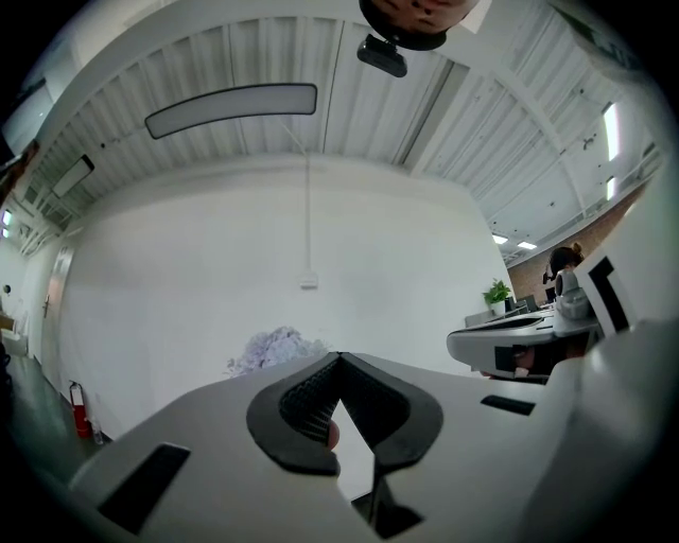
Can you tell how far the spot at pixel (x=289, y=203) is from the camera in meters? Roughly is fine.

1.0 metres

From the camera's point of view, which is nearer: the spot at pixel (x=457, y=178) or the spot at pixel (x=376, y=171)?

The spot at pixel (x=376, y=171)

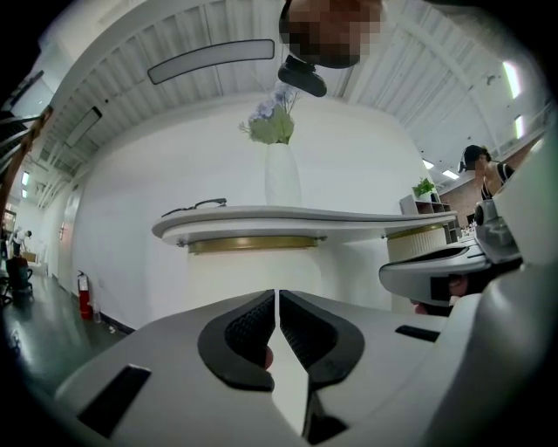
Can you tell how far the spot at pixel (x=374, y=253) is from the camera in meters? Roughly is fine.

0.8 metres

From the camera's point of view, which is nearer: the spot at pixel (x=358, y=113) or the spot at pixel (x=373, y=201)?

The spot at pixel (x=373, y=201)

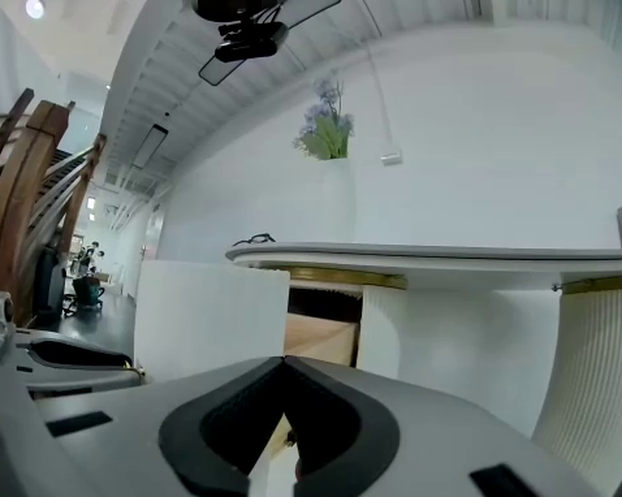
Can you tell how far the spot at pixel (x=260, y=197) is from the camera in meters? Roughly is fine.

1.3 metres

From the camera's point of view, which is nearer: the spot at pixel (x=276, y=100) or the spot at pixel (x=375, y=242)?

The spot at pixel (x=375, y=242)

